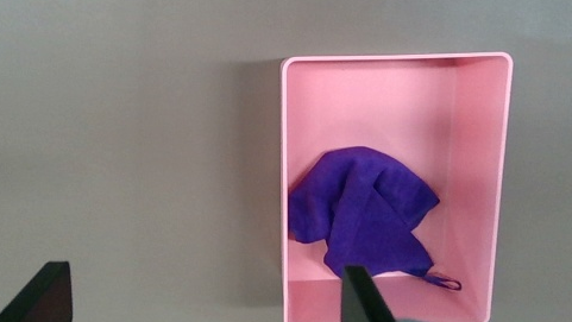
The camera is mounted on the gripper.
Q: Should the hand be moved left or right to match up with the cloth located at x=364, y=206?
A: Right
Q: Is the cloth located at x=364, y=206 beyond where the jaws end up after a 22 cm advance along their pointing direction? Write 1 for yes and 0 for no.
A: 1
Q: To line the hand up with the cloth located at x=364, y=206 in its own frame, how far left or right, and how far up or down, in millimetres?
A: 167 mm to the right, then 110 mm down
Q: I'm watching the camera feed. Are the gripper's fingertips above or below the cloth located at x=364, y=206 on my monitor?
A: Below
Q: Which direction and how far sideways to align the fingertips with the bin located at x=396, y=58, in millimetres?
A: 189 mm to the right
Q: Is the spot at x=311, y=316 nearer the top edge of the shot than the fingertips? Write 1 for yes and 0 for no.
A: 0
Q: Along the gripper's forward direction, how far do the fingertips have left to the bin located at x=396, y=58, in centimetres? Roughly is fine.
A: ~37 cm
